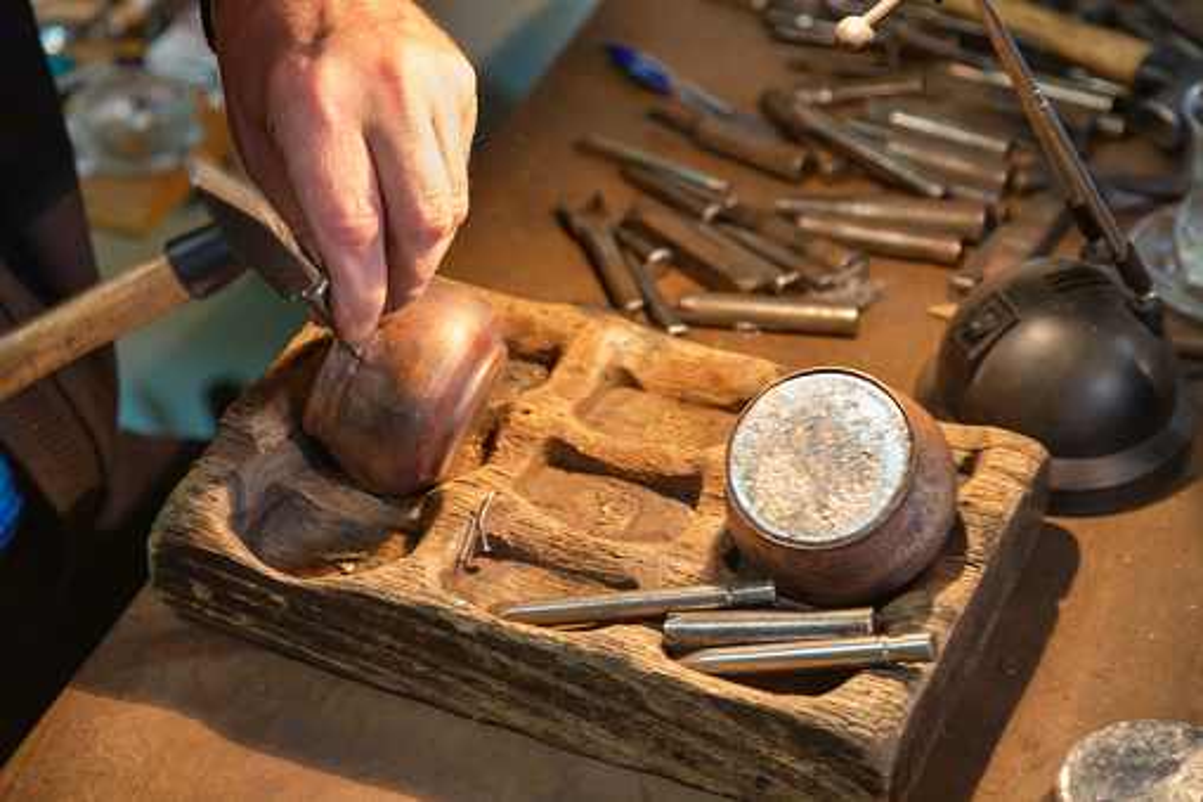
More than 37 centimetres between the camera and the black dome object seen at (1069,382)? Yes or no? Yes
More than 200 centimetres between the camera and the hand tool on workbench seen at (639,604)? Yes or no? No
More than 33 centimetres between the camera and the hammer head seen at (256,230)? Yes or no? Yes
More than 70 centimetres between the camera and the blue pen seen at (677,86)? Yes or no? Yes
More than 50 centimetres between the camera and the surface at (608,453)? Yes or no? Yes
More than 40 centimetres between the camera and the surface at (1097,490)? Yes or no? Yes
